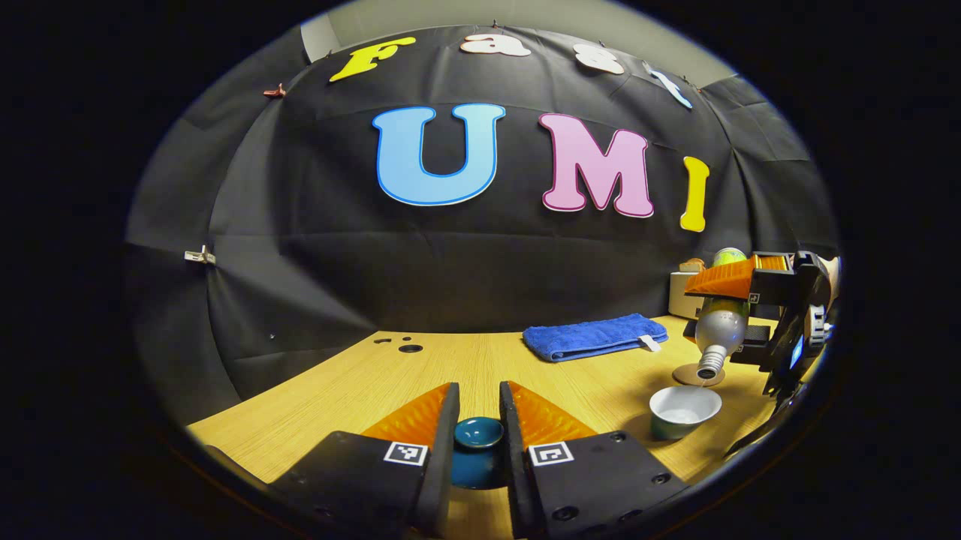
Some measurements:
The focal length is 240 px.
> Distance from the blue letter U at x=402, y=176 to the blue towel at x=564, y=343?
551mm
